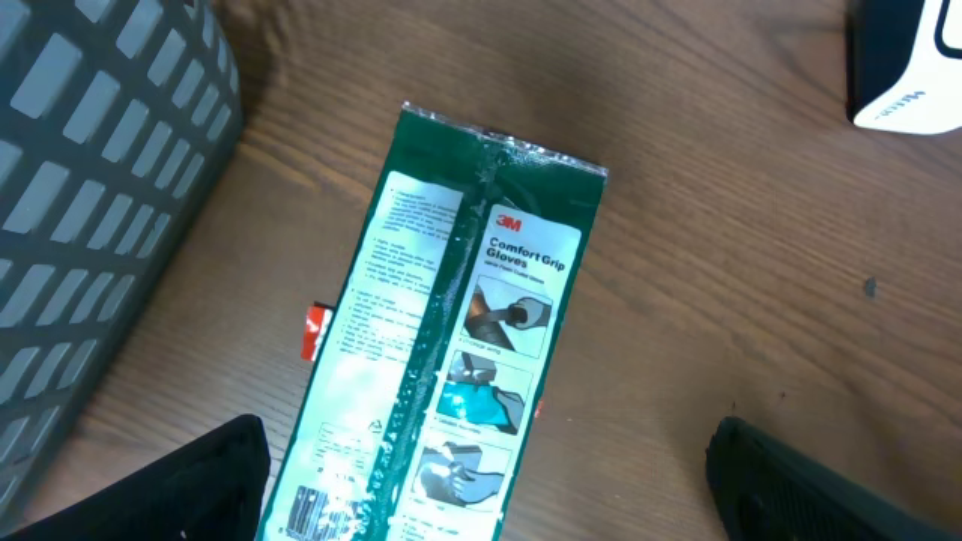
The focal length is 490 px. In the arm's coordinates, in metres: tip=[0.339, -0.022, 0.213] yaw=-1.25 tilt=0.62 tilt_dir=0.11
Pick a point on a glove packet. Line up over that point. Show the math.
Glove packet: pixel (450, 346)
Going straight down, the gripper lands at: (433, 378)
Offset right in the image ≈ 0.009 m
Offset up in the image ≈ 0.019 m
Image right, in the arm's axes = (cos(yaw), sin(yaw)) = (cos(-1.25), sin(-1.25)) = (0.315, -0.949)
Image up, in the arm's axes = (-sin(yaw), cos(yaw)) = (0.949, 0.315)
Move = offset right * image right + offset up * image up = 0.009 * (0.315, -0.949) + 0.019 * (0.949, 0.315) = (0.021, -0.003) m
New position = tip + move = (0.339, -0.022) + (0.021, -0.003) = (0.360, -0.025) m
Distance to move = sqrt(0.021^2 + (-0.003)^2) = 0.021 m
Lined up before moving (within 0.02 m)? 0.021 >= 0.02, so no
